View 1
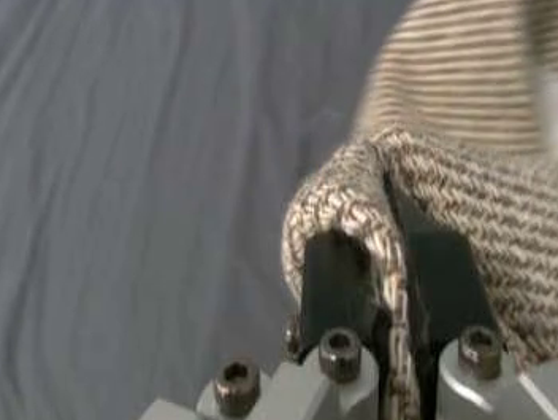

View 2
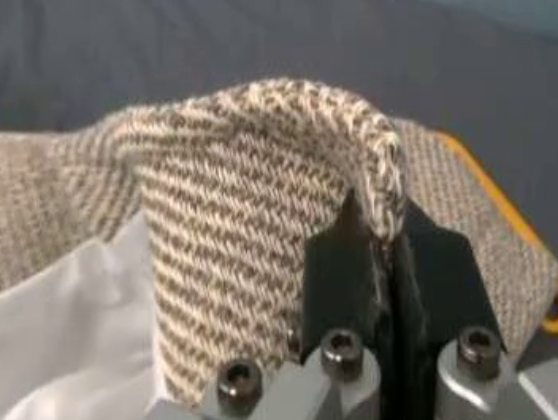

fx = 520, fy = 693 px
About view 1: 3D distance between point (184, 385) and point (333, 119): 0.208 meters
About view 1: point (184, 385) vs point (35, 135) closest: Point (184, 385)
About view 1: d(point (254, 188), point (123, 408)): 0.188 meters
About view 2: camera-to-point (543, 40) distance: 0.395 meters
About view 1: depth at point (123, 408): 0.469 meters
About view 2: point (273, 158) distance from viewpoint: 0.136 meters
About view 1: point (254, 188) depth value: 0.460 meters
